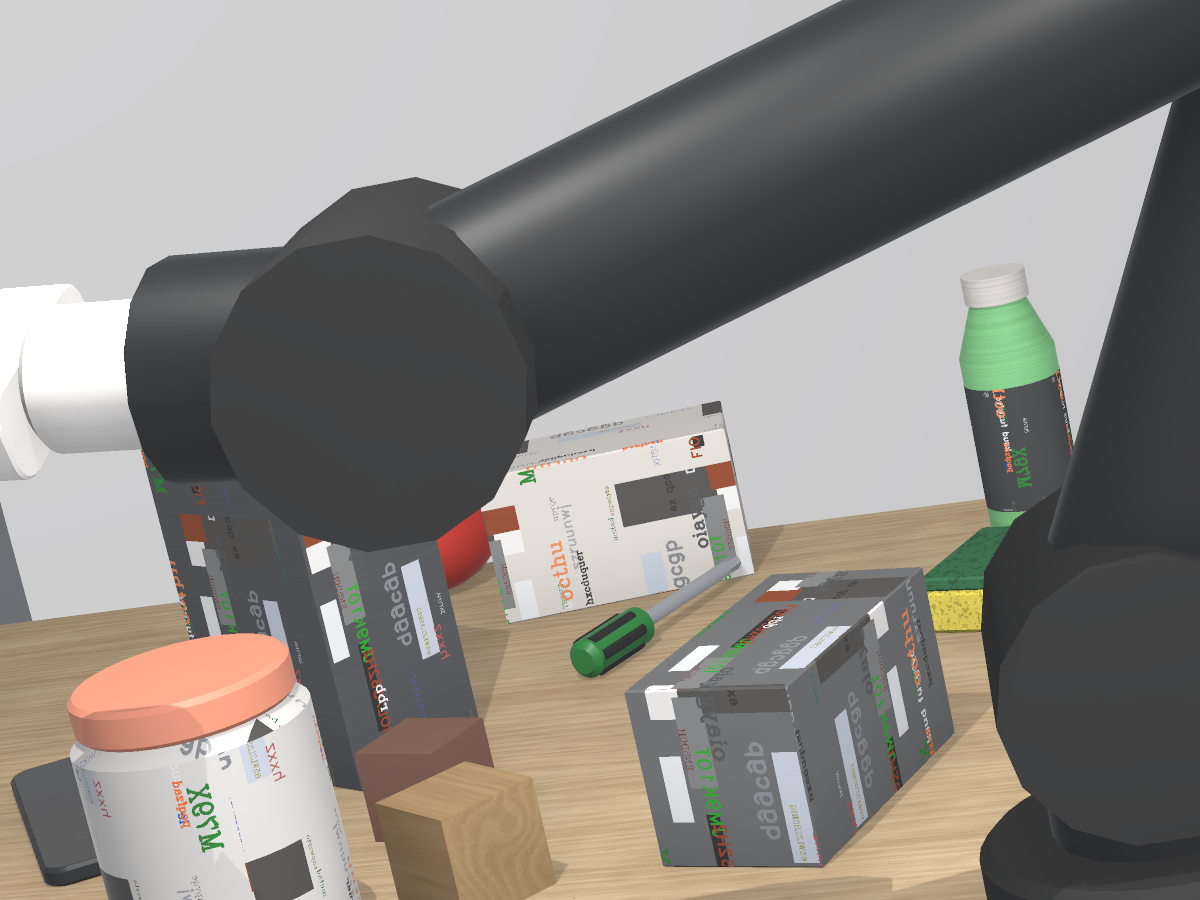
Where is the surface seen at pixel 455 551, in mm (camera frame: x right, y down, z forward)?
(-72, 51, 1509)

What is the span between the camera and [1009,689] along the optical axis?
2.980 ft

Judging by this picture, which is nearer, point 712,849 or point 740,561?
point 712,849

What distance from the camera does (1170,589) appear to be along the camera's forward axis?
0.90 m

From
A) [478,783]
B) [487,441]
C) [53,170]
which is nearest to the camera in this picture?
[487,441]

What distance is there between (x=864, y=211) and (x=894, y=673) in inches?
12.43

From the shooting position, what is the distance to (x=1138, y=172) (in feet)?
13.94

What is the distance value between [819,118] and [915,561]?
587 mm

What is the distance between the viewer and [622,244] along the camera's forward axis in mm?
855

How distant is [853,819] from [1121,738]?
0.681ft

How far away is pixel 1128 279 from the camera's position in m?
0.92

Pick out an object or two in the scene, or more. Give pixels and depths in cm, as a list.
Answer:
- box [791, 719]: 106.5 cm
- bottle [1012, 393]: 139.0 cm

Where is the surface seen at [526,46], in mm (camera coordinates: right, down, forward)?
(-97, -535, 4004)

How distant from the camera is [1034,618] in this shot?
0.90 metres

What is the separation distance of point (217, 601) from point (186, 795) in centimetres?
26.4

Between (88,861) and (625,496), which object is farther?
(625,496)

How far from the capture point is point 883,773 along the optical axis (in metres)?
1.12

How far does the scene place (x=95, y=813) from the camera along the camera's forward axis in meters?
1.06
